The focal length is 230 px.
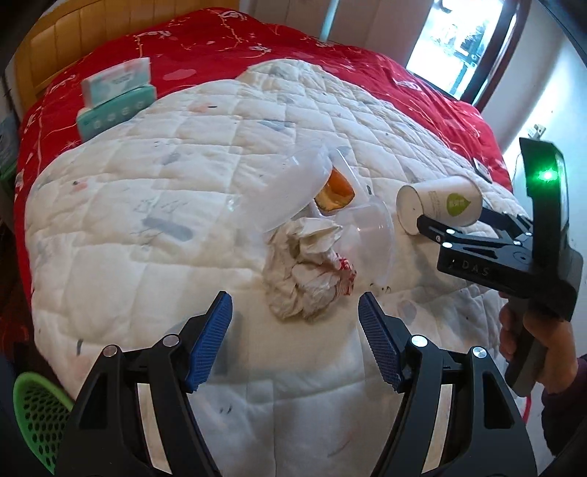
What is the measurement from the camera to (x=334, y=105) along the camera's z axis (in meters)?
0.399

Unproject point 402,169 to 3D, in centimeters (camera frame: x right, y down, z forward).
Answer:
(15.4, -9.8, 29.1)

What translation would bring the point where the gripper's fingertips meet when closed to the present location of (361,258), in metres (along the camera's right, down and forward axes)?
(0.045, -0.020, 0.018)

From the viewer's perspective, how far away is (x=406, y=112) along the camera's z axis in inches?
19.66

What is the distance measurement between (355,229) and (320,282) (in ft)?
0.147

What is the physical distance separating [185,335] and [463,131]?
83.2cm

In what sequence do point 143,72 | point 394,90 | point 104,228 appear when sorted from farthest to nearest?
1. point 394,90
2. point 143,72
3. point 104,228

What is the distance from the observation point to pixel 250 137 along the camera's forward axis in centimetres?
25.9

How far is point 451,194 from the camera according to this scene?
0.186 metres

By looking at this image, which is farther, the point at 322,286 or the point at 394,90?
the point at 394,90

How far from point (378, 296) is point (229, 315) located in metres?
0.120

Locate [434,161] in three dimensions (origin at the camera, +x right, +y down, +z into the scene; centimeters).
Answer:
(26.2, -14.3, 35.1)

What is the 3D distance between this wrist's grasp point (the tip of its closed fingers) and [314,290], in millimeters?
12

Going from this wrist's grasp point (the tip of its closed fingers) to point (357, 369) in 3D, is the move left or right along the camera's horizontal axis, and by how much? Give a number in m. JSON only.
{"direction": "right", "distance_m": 0.042}

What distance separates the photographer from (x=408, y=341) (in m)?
0.073

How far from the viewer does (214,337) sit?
0.091m

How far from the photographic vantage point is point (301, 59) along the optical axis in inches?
25.89

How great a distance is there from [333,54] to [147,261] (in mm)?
1209

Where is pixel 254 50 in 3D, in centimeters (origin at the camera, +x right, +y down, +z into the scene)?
(-16.4, -74.5, 66.2)

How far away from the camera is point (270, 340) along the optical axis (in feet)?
0.434

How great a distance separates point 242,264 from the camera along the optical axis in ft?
0.531

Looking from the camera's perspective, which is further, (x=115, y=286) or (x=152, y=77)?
(x=152, y=77)

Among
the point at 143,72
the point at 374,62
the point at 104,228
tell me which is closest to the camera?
the point at 104,228

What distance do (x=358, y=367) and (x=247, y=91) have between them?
0.439 meters

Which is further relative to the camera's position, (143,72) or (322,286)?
(143,72)

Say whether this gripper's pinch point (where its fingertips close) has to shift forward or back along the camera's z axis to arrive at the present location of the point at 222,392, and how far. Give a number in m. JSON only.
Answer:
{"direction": "back", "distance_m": 0.026}

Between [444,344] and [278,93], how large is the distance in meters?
0.464
